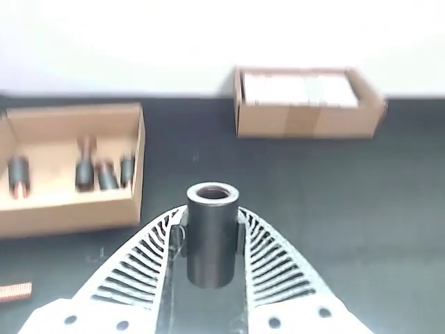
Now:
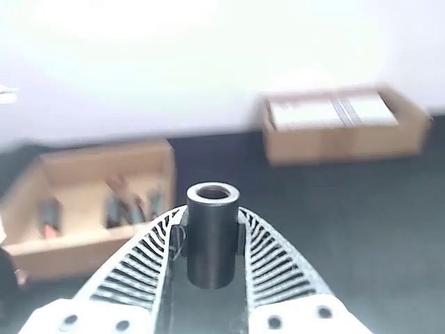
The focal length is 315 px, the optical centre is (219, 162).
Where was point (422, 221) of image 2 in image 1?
[365, 199]
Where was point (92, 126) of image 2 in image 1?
[59, 79]
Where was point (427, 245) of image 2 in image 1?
[366, 220]
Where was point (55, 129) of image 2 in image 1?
[18, 79]
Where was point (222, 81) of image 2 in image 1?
[198, 46]
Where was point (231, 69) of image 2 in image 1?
[207, 35]
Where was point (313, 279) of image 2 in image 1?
on the gripper
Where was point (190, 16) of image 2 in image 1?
out of view
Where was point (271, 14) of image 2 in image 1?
out of view
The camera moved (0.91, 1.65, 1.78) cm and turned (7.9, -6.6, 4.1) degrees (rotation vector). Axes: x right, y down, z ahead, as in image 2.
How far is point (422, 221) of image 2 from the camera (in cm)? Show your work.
Same point in image 1: (365, 199)
Lens distortion: small
Without the rotation = (365, 199) rotated by (-7.9, 6.6, -4.1) degrees = (420, 235)
Parallax in y = 235 - 221 = 14 px
Pixels from centre = 235 - 162 = 73 px
Depth = (focal length × move down - pixels from centre × move ahead) / parallax = (315 × 1.65 - 73 × 1.78) / 14 = (519.75 - 129.94) / 14 = 389.81 / 14 = 27.8 cm
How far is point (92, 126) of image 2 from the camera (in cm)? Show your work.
Same point in image 1: (59, 79)
Lens distortion: small
Without the rotation = (59, 79) rotated by (-7.9, 6.6, -4.1) degrees = (102, 136)
Parallax in x = 102 - 92 = 10 px
Pixels from centre = 102 - 219 = -117 px
Depth = (focal length × move right - pixels from centre × move ahead) / parallax = (315 × 0.91 - (-117) × 1.78) / 10 = (286.65 - (-208.26)) / 10 = 494.91 / 10 = 49.5 cm
